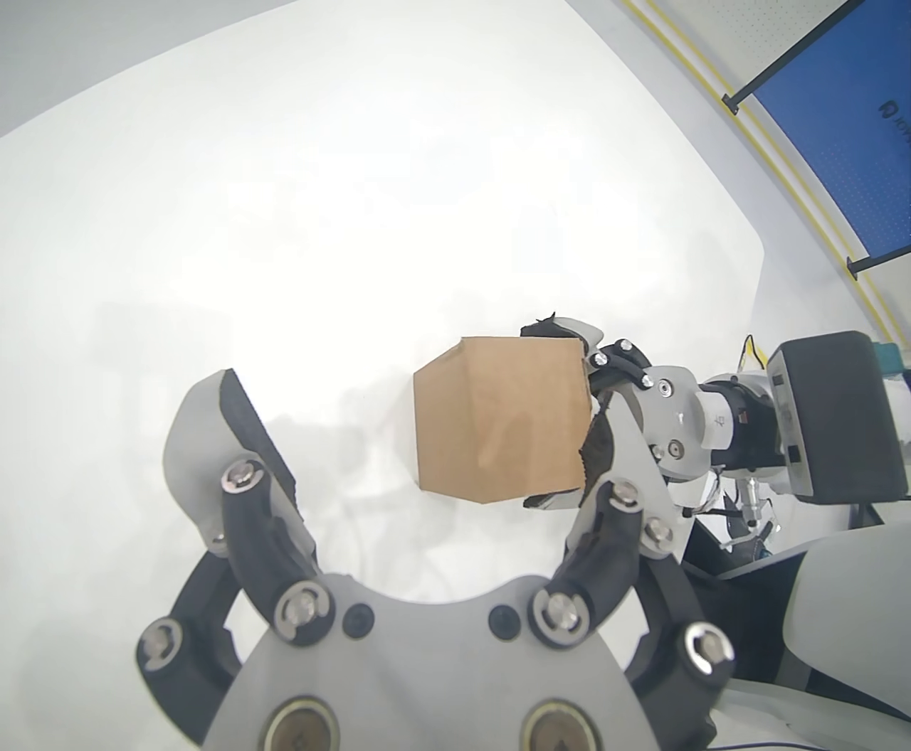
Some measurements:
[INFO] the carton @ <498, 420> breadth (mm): 108
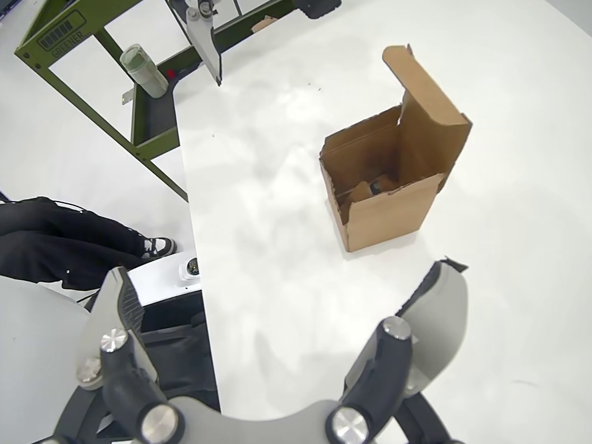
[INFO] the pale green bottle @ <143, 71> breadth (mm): 82
